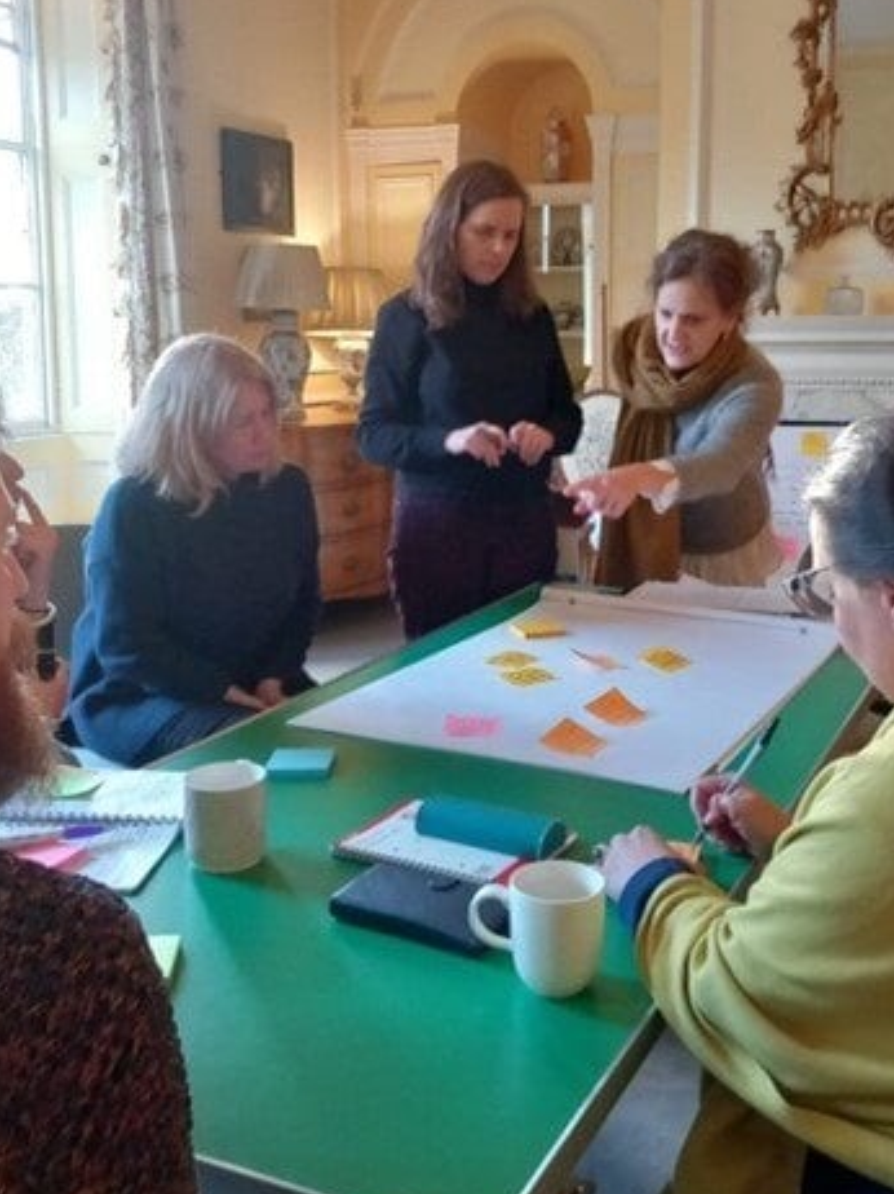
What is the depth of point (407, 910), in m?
1.081
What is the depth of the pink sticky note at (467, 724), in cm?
156.8
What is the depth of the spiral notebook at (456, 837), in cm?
119.4
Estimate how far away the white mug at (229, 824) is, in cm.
117.5
